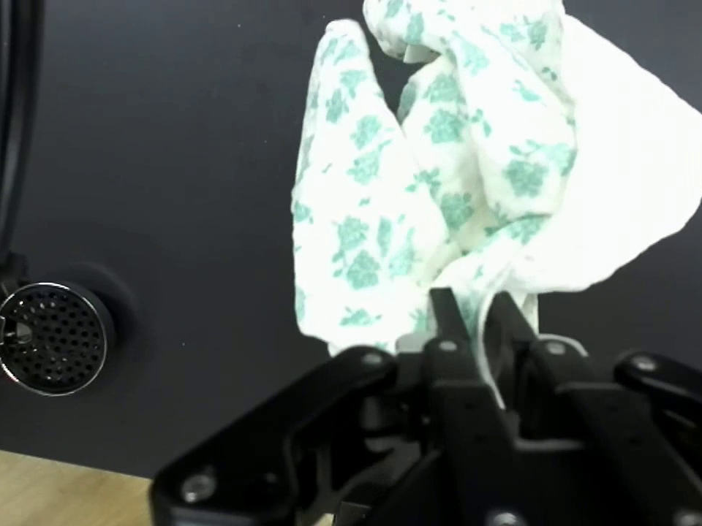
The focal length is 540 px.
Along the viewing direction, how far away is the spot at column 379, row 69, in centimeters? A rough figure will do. Roughly 41 centimeters.
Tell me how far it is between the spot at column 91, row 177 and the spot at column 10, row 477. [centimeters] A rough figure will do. Roughly 120 centimeters.
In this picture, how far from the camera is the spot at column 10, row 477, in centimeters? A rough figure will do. Roughly 131 centimeters.
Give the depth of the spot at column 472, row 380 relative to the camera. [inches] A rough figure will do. Roughly 4 inches.
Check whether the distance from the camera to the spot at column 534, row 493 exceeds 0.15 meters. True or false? False.
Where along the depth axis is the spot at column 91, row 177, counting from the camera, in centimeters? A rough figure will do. Roughly 44 centimeters.
